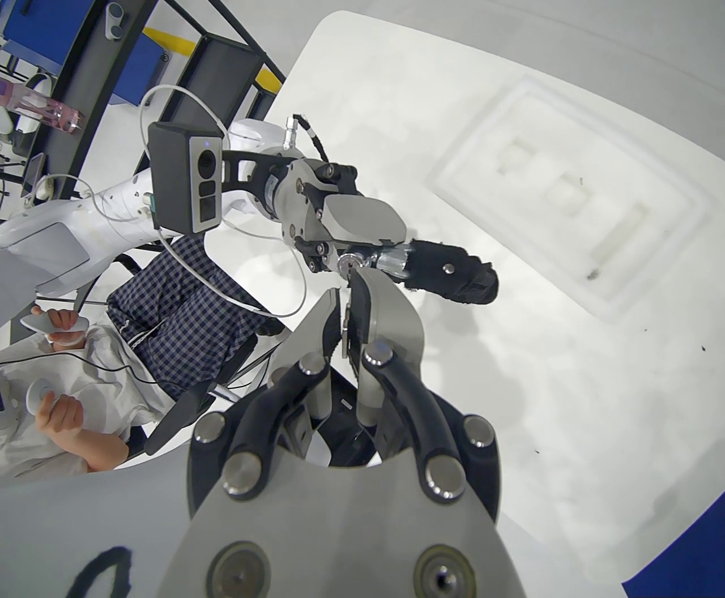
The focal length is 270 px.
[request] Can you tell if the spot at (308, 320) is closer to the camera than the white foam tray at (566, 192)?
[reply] Yes
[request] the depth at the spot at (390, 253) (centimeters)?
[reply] 17.4 cm from the camera.
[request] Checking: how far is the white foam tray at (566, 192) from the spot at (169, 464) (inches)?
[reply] Best guess: 25.2 in.
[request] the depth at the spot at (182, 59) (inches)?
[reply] Its depth is about 59.4 in.
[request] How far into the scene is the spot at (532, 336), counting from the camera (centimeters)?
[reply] It's 39.9 cm away.
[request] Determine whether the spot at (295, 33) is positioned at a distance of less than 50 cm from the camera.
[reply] No
